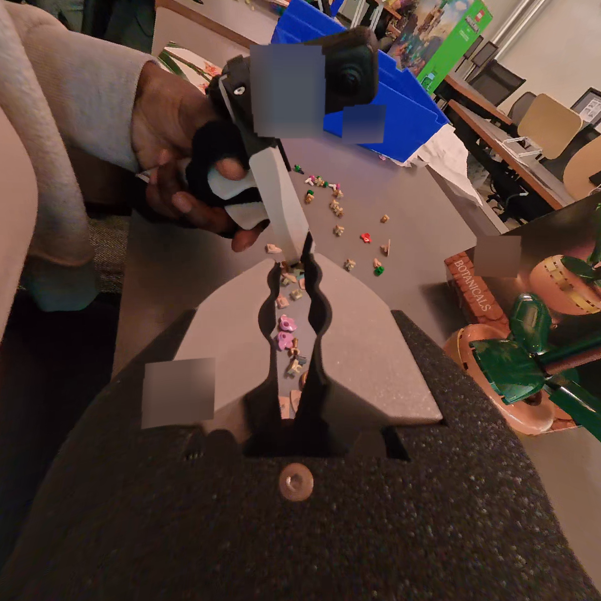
Tell me the distance between the camera and the spot at (112, 307).
Options: 475 millimeters | 314 millimeters
Answer: 314 millimeters
At what distance from the camera does the spot at (137, 100) appear?
Options: 180 millimeters | 109 millimeters
Answer: 180 millimeters
Estimate the real-world distance between the spot at (112, 307) and the spot at (61, 35).
Options: 233 millimeters | 115 millimeters
Answer: 233 millimeters
Calculate the distance from the spot at (0, 371) to the spot at (426, 542).
Options: 137 millimeters | 244 millimeters | 435 millimeters | 776 millimeters
Answer: 244 millimeters
How far does the camera sit from the spot at (61, 35)?
Options: 36 millimeters | 163 millimeters | 77 millimeters | 17 millimeters
Answer: 163 millimeters
Length of the straight line joining the spot at (597, 174) and the spot at (137, 100)?
Options: 1088 millimeters | 506 millimeters
Answer: 506 millimeters
How far away from the viewer does the spot at (426, 542) sit?
Options: 30 millimeters | 45 millimeters | 69 millimeters
Answer: 45 millimeters
